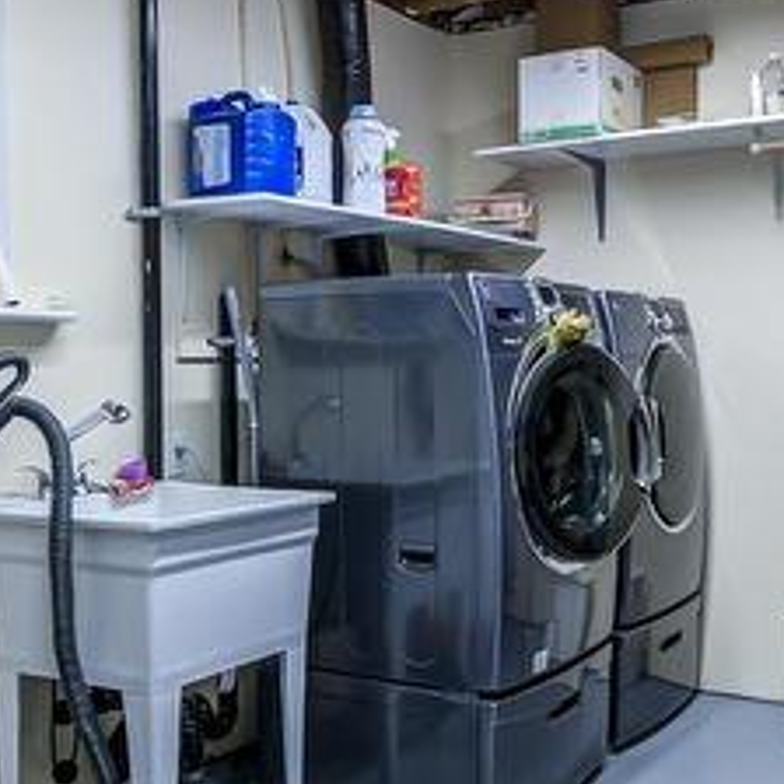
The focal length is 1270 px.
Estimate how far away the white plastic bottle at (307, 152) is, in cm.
354.3
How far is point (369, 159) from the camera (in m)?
3.688
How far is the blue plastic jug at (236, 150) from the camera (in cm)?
331.6
